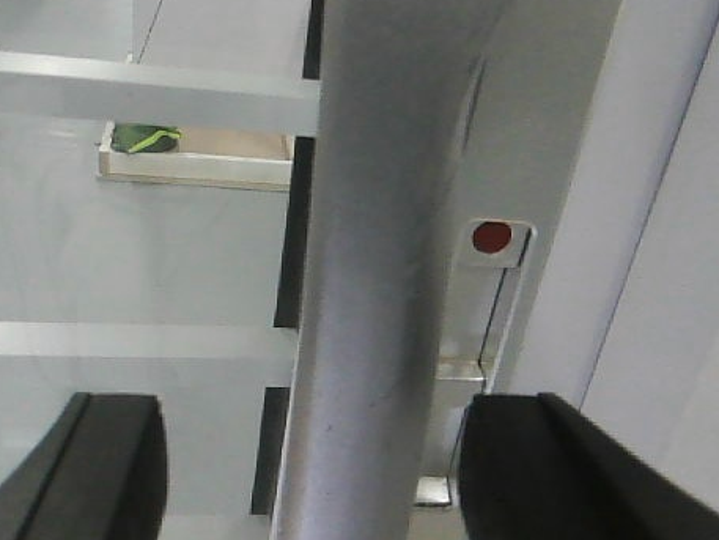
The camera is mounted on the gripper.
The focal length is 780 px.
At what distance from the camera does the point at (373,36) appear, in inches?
Looks like 4.2 inches.
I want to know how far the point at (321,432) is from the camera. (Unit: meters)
The camera is 0.137 meters from the point at (321,432).
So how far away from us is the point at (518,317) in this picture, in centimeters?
The depth is 24.2 centimeters.
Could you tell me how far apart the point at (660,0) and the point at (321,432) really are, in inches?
5.3 inches or so.
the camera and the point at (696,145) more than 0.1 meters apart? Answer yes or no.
Yes
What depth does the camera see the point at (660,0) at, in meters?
About 0.193 meters from the camera.
